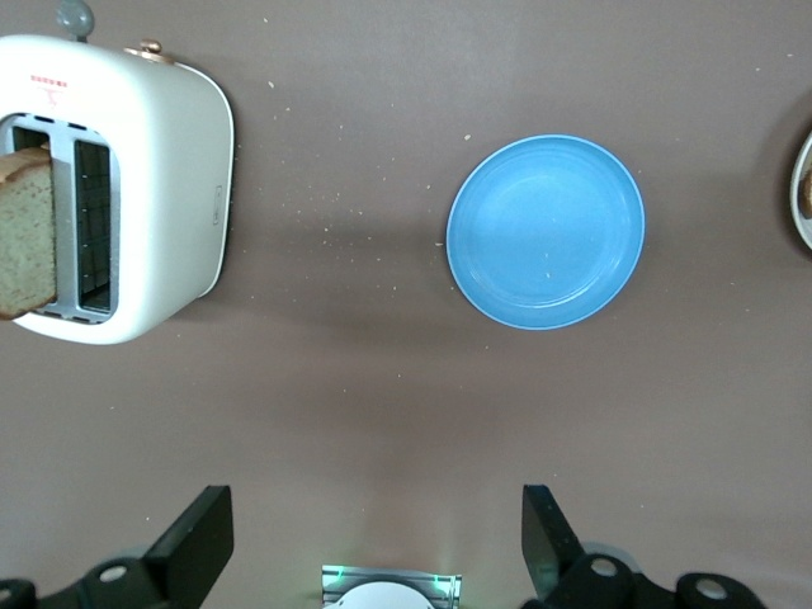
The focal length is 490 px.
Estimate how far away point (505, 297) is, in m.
0.53
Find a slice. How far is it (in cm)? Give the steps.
Pixel: (26, 229)
Edges: (28, 147), (28, 311)
Size in the image = 311 − 147 = 164 px
True size ≈ 11.5 cm
Distance = focal length × true size ÷ size in the image = 490 × 11.5 ÷ 164 = 34.4 cm
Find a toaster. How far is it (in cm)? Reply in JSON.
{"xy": [154, 166], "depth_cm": 35.1}
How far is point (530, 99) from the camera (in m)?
0.47
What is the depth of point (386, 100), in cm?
47.5
